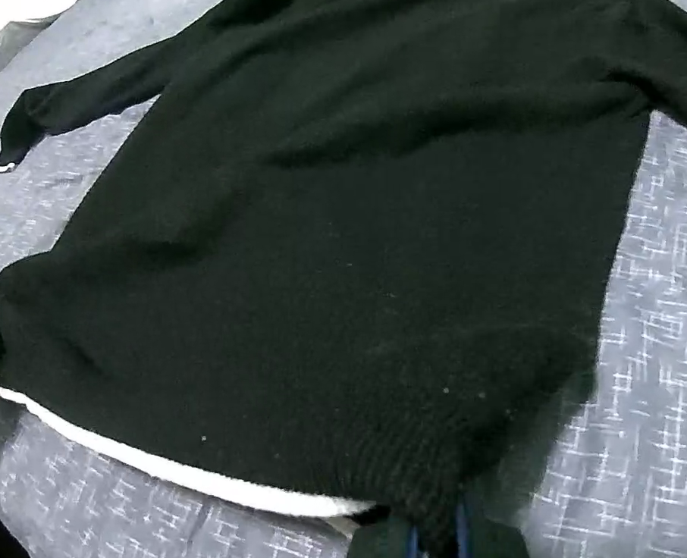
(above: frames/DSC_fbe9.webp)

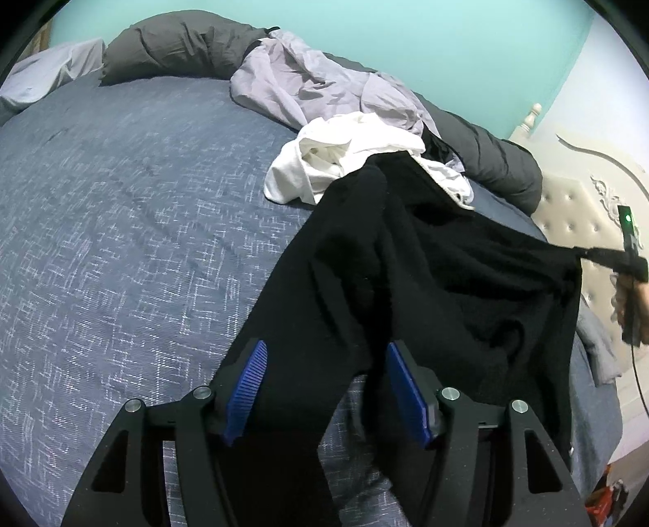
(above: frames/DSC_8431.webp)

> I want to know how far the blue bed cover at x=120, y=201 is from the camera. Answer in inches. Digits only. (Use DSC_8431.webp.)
7.0
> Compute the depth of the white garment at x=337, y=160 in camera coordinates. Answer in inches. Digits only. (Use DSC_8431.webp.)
12.7
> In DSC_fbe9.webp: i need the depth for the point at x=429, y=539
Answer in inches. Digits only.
3.9
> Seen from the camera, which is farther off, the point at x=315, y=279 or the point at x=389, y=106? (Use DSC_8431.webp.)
point at x=389, y=106
